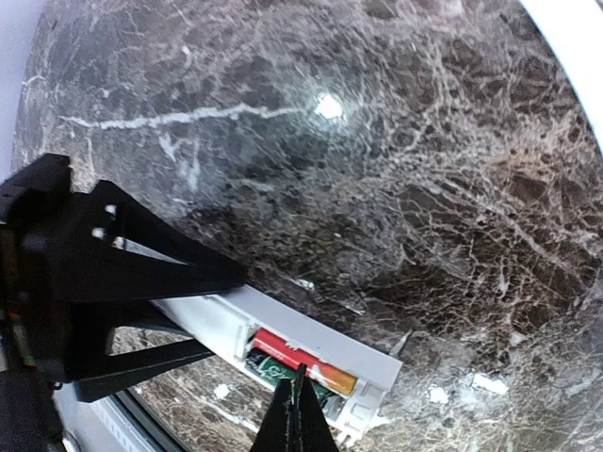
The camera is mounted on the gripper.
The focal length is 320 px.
> Measure how far the spot at [334, 435] and the spot at [155, 399] are from each other.
[a] 9 in [b] 6 in
b
> i need the depth for the spot at [334, 435]
[a] 5 in [b] 10 in [c] 3 in [d] 1 in
a
> What's the depth to the spot at [155, 399]?
[a] 8 in [b] 30 in [c] 16 in [d] 4 in
a
> Need to know if the spot at [18, 264] is further from the camera than the spot at [383, 412].
[a] Yes [b] No
b
